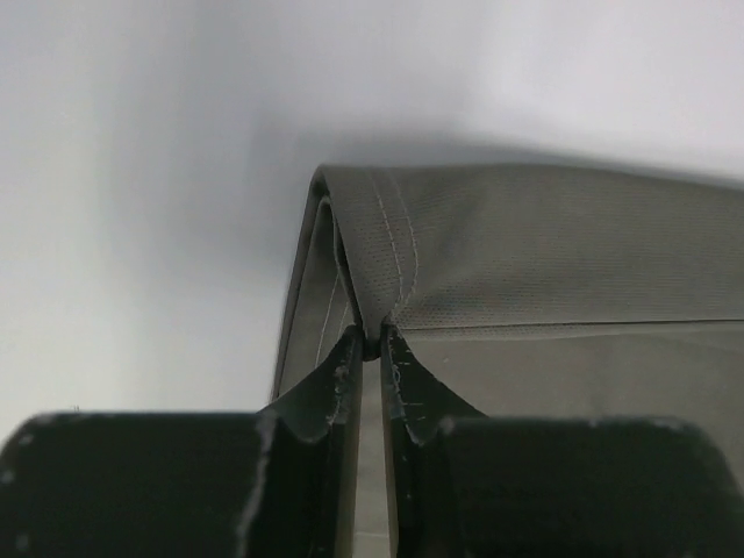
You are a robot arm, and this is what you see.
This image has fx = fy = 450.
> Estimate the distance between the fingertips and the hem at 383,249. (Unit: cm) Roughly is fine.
3 centimetres
